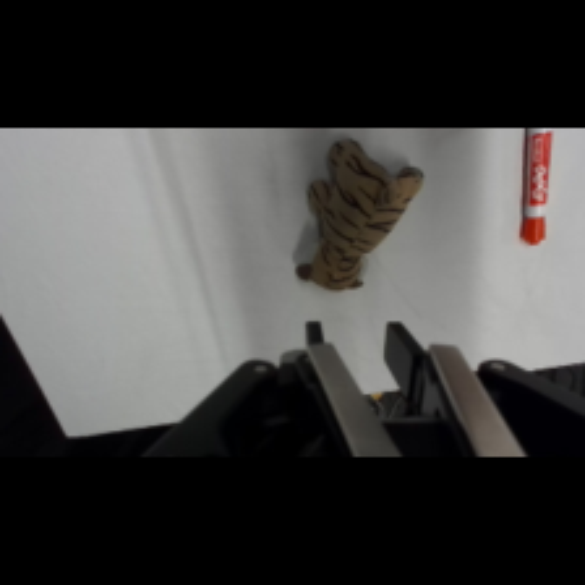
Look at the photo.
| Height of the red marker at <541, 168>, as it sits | 0.6in. |
